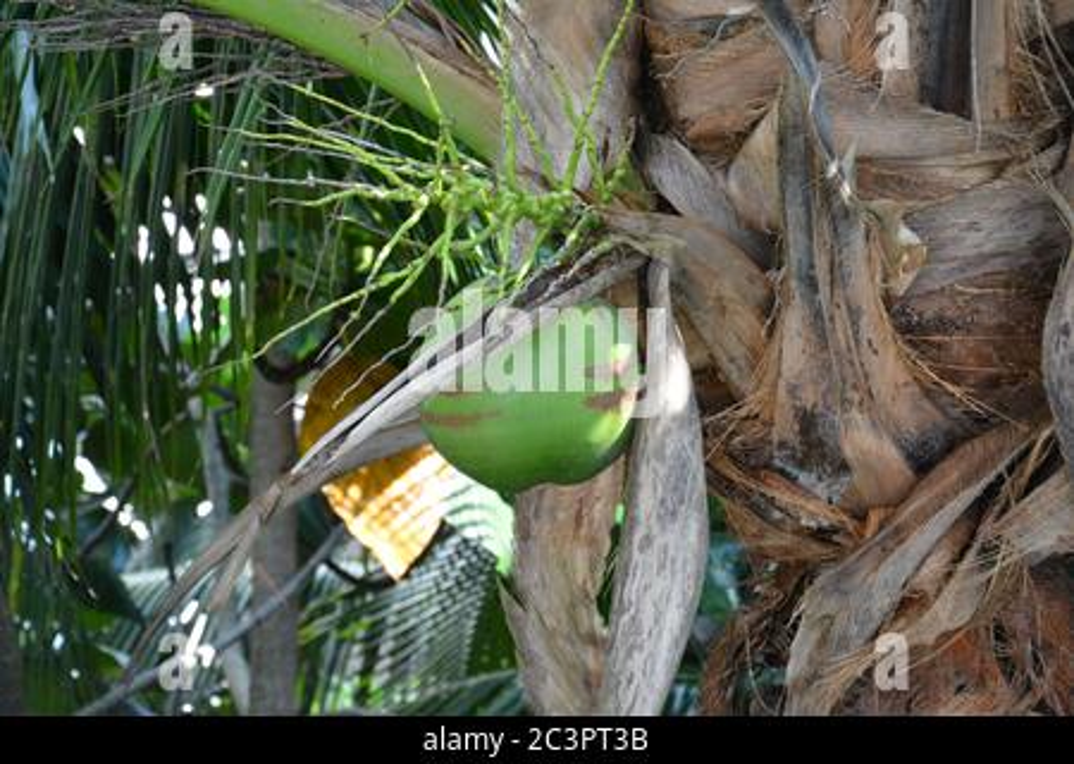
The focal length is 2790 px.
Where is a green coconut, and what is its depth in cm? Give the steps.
Position in the image: (542, 404)
Edges: (447, 459), (636, 347)
Apparent span = √((636 - 447)² + (459 - 347)²) = 220 px
Real span ≈ 21.0 cm
Depth = focal length × real span / apparent span = 2790 × 21.0 / 220 = 266.3 cm
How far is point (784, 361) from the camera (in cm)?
295.5
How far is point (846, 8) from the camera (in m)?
3.01
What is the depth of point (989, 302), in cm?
300.8
